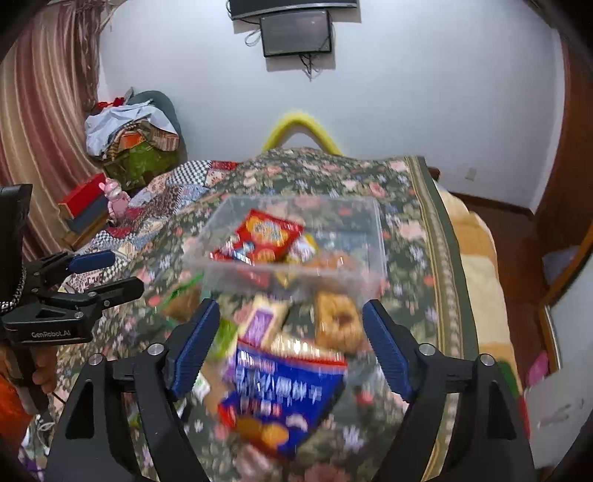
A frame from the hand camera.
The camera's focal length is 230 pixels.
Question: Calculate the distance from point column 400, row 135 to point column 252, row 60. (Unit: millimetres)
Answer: It's about 1026 millimetres.

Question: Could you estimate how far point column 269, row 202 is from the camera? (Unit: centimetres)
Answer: Looks like 37.7 centimetres.

